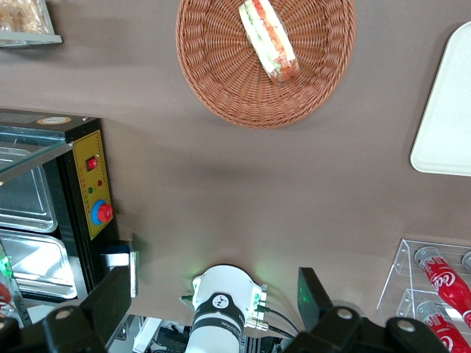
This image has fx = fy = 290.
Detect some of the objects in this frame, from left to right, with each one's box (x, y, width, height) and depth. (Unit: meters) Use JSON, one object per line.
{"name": "silver metal tray", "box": [0, 229, 77, 70], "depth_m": 0.694}
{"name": "silver metal tray", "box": [0, 142, 57, 91], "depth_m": 0.629}
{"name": "white rectangular tray", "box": [0, 0, 63, 48], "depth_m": 0.513}
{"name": "brown wicker basket", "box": [177, 0, 178, 129], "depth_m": 0.532}
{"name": "wrapped sandwich", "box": [239, 0, 61, 83], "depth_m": 0.430}
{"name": "clear acrylic bottle rack", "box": [377, 240, 94, 105], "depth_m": 0.704}
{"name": "white rectangular tray", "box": [411, 22, 60, 154], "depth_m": 0.549}
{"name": "red soda bottle", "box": [414, 246, 57, 81], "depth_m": 0.548}
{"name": "red soda bottle", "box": [417, 302, 54, 51], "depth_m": 0.594}

